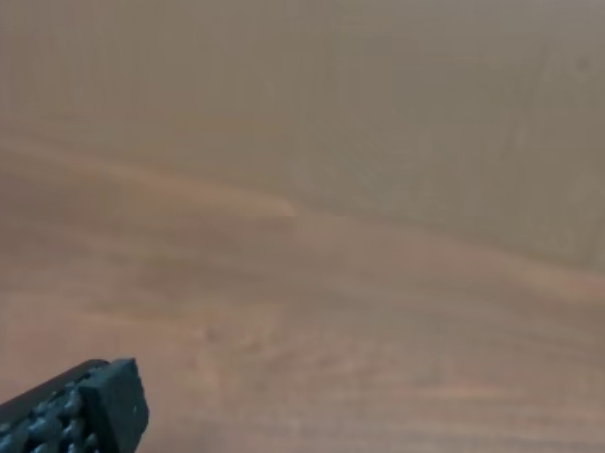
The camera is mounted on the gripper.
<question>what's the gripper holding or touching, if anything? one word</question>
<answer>Nothing</answer>
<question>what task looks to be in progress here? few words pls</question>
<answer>no clear task visible</answer>
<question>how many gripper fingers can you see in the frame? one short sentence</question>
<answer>One gripper finger is visible.</answer>
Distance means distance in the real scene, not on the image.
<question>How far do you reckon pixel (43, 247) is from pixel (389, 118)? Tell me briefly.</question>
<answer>Around 352 millimetres, point to point.</answer>
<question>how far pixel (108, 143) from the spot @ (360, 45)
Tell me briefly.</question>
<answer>My estimate is 309 millimetres.</answer>
